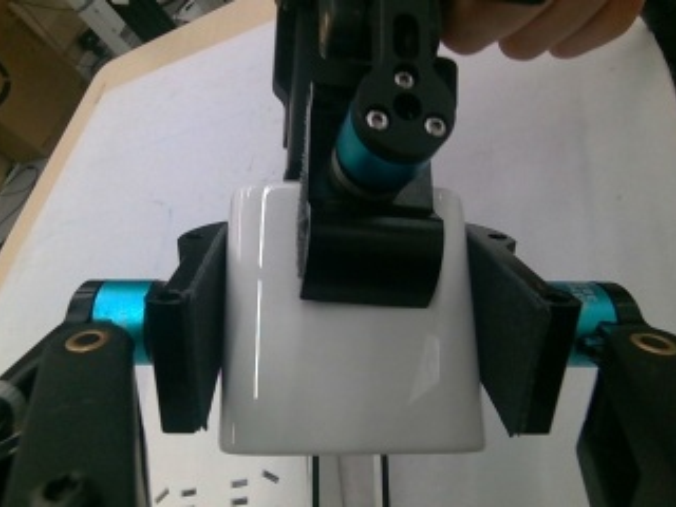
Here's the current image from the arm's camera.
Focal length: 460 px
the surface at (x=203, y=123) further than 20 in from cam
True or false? False.
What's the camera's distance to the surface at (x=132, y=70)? It's roughly 55.3 cm from the lens.
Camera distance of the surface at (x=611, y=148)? Roughly 21.8 cm from the viewpoint.
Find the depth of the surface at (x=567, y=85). Maybe 24.6 cm.
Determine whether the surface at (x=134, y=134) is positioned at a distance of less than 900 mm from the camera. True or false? True.
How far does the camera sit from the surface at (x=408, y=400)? It's roughly 8.3 cm from the lens.
